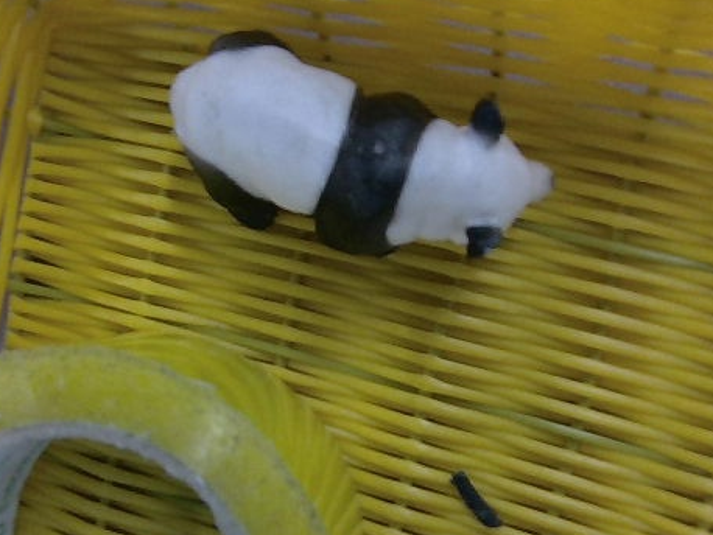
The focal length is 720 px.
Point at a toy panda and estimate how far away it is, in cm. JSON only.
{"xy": [279, 131], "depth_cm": 14.2}
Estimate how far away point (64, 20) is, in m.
0.190
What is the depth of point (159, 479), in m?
0.195
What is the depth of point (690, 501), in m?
0.175
